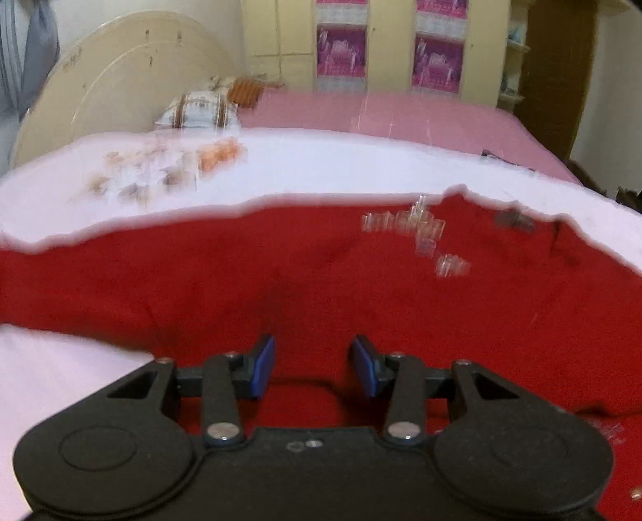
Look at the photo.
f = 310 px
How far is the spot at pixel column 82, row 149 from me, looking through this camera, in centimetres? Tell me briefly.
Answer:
I'd estimate 42.1 centimetres.
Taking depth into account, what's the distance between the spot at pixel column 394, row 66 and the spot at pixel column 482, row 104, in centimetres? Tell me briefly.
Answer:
approx 77.7 centimetres
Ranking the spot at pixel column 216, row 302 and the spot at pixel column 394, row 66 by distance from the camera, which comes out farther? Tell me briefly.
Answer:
I'd go with the spot at pixel column 394, row 66.
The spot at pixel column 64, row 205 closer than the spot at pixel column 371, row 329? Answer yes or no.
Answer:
No
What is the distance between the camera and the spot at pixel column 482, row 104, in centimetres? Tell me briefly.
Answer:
It's about 200.1 centimetres away.
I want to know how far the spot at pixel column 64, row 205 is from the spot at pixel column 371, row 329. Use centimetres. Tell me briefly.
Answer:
~39.1 centimetres
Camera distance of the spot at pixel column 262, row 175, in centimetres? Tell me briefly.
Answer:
Somewhere near 30.9 centimetres.
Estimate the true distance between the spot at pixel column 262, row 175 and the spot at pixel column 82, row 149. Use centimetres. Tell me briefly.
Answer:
It comes to 42.5 centimetres.
